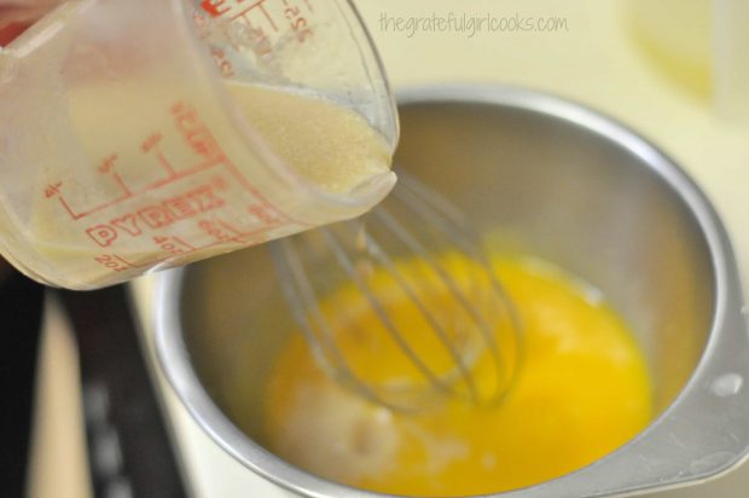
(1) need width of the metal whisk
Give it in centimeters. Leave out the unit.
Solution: 6.0
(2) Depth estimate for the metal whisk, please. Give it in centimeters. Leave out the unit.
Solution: 42.9
